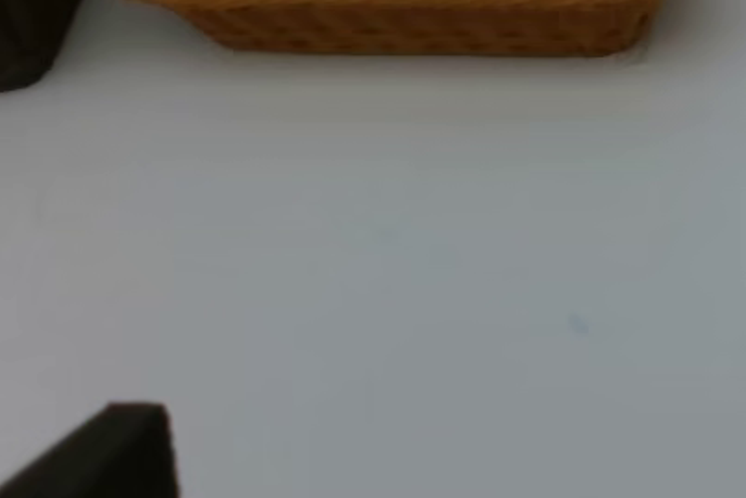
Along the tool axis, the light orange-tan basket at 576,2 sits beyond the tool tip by 38 cm.
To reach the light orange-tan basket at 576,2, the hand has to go right.
